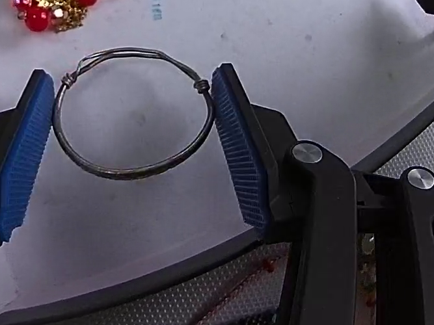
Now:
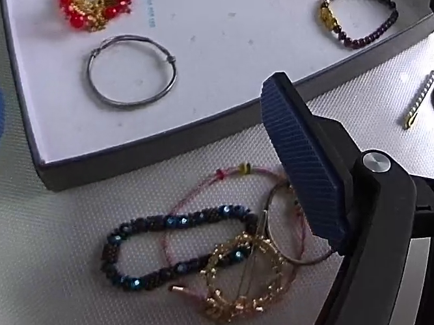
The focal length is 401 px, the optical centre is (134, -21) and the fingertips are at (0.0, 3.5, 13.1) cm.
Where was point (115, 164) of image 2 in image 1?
[113, 297]
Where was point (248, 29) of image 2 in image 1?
[303, 16]
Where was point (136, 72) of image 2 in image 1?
[138, 113]
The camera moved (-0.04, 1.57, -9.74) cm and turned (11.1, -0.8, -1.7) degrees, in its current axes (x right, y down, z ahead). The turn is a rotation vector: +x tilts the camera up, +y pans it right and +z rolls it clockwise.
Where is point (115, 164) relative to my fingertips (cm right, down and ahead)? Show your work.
In image 1: (113, 297)
Lens distortion: too large to triangulate
Depth by eye ≈ 16.3 cm
Right of the camera ≈ -0.9 cm
Down from the camera ≈ 8.1 cm
Offset = (right, down, depth) - fingertips = (-0.9, 8.1, 16.3) - (0.0, 3.5, 13.1) = (-0.9, 4.6, 3.2) cm
If I closed now, would that point be between the fingertips? no
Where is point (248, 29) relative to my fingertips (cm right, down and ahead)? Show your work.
In image 1: (303, 16)
Lens distortion: large, but it mostly cancels out here
Without the rotation = (303, 16) rotated by (-11.1, 0.8, 1.7) degrees = (314, 103)
Parallax in y = 103 - 29 = 74 px
Pixels from centre = 103 - (-21) = 124 px
Depth = (focal length · move down - pixels from centre · move ahead) / parallax = (401 · 1.57 - 124 · (-9.74)) / 74 = (629.57 - (-1207.76)) / 74 = 1837.33 / 74 = 24.8 cm
Right of the camera ≈ 7.3 cm
Down from the camera ≈ 3.2 cm
Offset = (right, down, depth) - fingertips = (7.3, 3.2, 24.8) - (0.0, 3.5, 13.1) = (7.3, -0.3, 11.7) cm
If I closed now, would that point be between the fingertips? no
